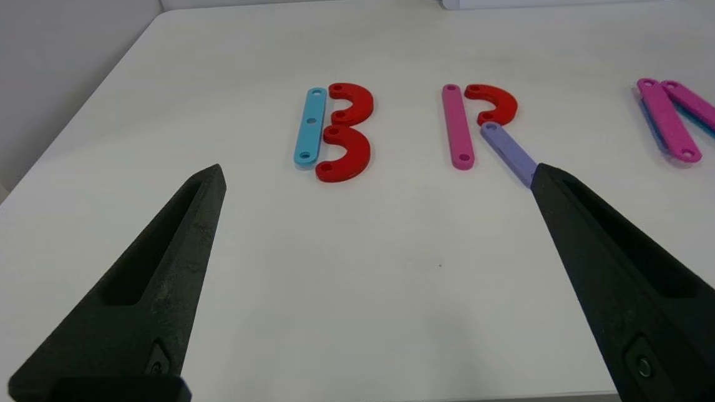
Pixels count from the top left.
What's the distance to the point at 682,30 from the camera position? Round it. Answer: Maybe 20 in.
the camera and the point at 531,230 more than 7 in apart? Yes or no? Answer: yes
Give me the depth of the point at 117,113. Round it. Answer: I'd estimate 17 in.
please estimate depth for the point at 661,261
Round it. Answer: Close to 3 in.
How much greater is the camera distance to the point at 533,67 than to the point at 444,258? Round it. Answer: The point at 533,67 is 7 in farther back.
